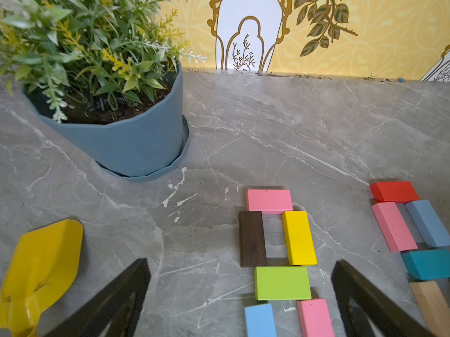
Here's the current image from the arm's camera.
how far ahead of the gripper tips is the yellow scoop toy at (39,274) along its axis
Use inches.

2.1 inches

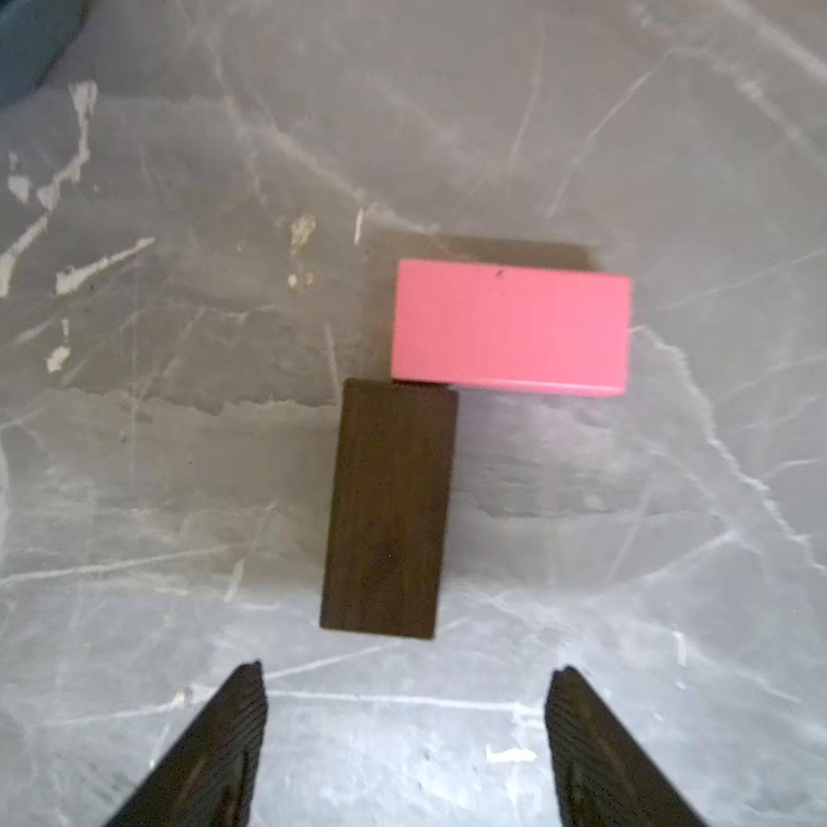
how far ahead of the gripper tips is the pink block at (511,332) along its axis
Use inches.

2.2 inches

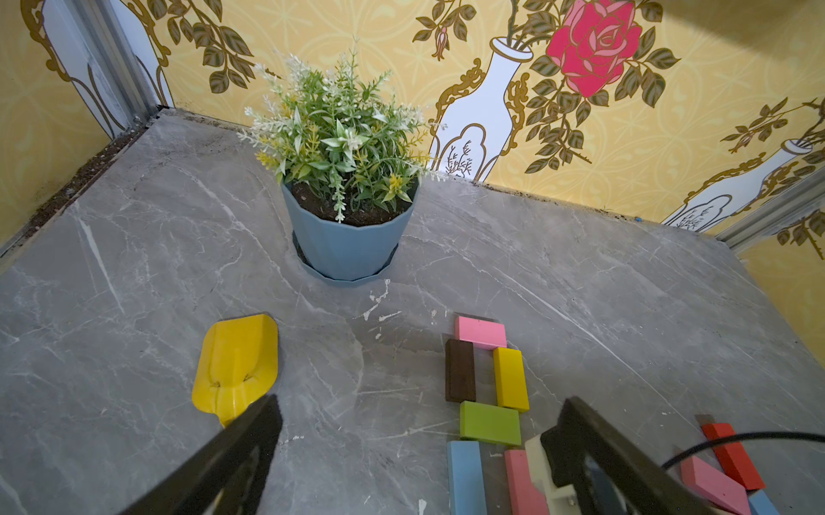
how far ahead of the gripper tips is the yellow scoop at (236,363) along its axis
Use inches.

4.8 inches

